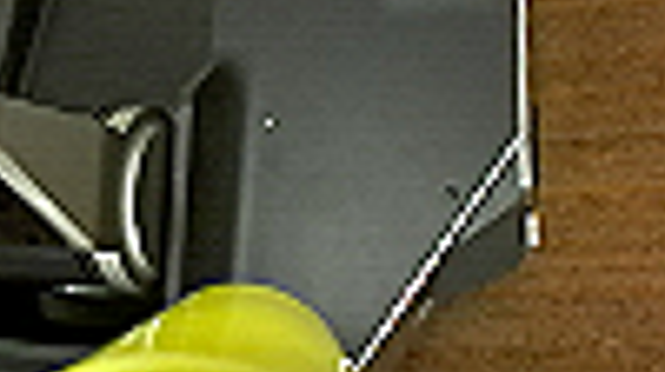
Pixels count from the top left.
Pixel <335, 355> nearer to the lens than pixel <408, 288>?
Yes.

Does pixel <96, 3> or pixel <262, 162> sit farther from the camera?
Pixel <96, 3>.

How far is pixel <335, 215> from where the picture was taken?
414 mm.

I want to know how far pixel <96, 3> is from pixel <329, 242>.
322 mm.

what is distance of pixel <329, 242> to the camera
410 mm.

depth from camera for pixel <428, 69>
430 mm.

